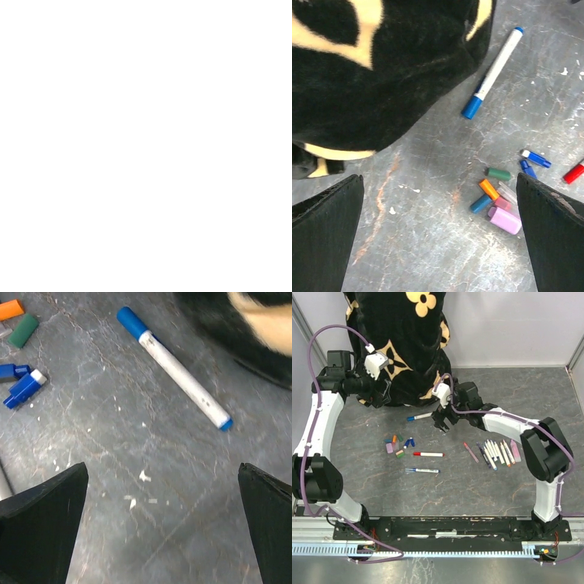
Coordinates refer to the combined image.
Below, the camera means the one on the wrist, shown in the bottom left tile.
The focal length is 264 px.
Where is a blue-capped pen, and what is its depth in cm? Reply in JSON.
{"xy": [177, 371], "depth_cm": 23.4}
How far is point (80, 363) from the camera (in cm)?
24.0
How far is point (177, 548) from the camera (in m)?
0.228
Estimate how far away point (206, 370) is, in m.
0.249
